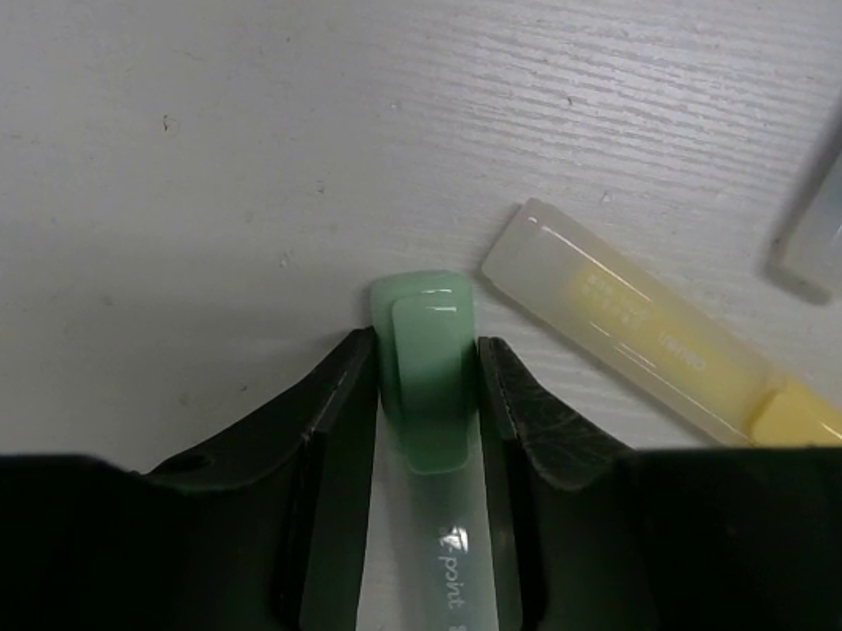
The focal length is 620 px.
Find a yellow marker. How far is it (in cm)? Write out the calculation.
Pixel: (548, 261)
Opposite edges: (650, 392), (705, 315)
Size in the image = sqrt((705 - 650)**2 + (392 - 315)**2) = 95 px
Real size ~ 2.3 cm
Depth = focal length * real size / size in the image = 620 * 2.3 / 95 = 15.0 cm
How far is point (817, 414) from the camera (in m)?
0.148
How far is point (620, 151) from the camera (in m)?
0.153
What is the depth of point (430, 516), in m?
0.158
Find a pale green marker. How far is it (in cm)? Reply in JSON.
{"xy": [422, 310], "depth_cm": 14.0}
